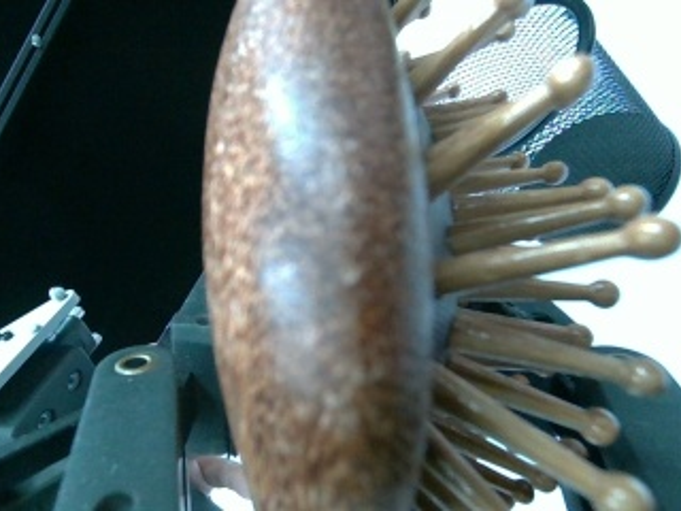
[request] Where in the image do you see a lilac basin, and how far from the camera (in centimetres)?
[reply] This photo doesn't show any lilac basin.
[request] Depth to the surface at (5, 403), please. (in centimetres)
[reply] The picture puts the surface at (5, 403) at a depth of 17.4 centimetres.
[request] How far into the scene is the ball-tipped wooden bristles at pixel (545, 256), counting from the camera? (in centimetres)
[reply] Seen from the camera, the ball-tipped wooden bristles at pixel (545, 256) lie at a depth of 6.4 centimetres.
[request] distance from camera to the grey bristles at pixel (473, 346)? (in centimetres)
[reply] This photo doesn't show any grey bristles.
